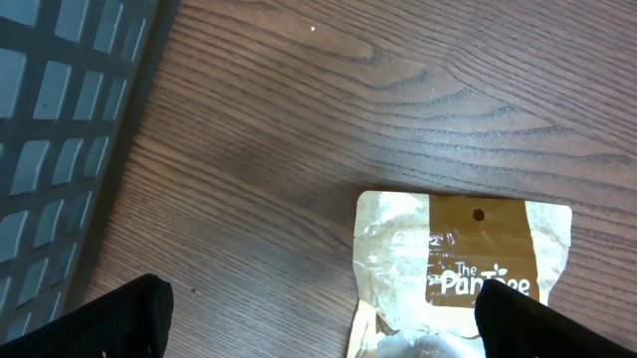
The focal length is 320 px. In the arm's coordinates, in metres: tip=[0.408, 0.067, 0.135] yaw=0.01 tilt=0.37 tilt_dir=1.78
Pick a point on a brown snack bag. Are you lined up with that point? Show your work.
Brown snack bag: pixel (439, 243)
Spot straight below the gripper: (332, 208)
Offset right in the image ≈ 0.064 m
Offset up in the image ≈ -0.011 m
Image right, in the arm's axes = (cos(yaw), sin(yaw)) = (cos(0.01), sin(0.01)) = (1.000, 0.010)
Image up, in the arm's axes = (-sin(yaw), cos(yaw)) = (-0.010, 1.000)
Move = offset right × image right + offset up × image up = 0.064 × (1.000, 0.010) + (-0.011) × (-0.010, 1.000) = (0.064, -0.010) m
New position = tip + move = (0.408, 0.067) + (0.064, -0.010) = (0.472, 0.057) m
Length of the move = √(0.064² + (-0.010)²) = 0.065 m
Lined up (within 0.02 m)? 0.065 ≥ 0.02, so no
